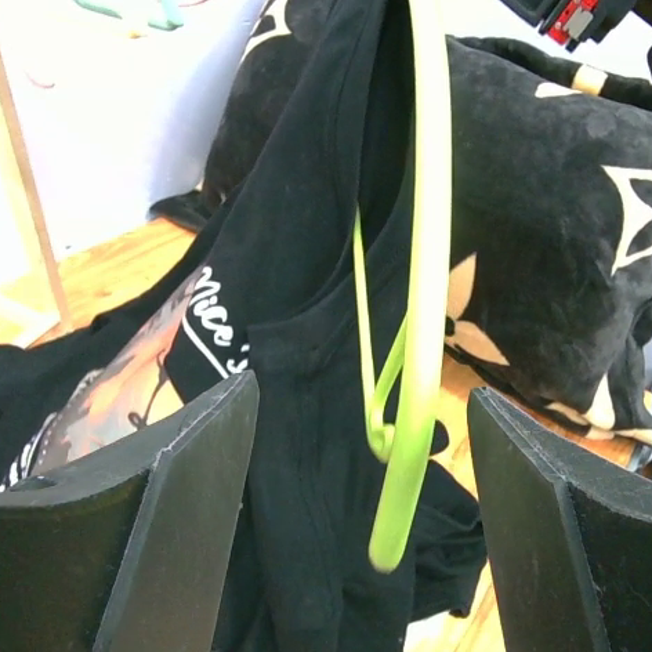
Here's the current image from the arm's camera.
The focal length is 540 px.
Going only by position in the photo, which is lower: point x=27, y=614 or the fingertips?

Point x=27, y=614.

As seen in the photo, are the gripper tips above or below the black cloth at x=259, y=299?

Below.

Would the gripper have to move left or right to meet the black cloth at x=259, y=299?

Left.

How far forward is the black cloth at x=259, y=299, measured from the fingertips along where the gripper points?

4.0 inches.

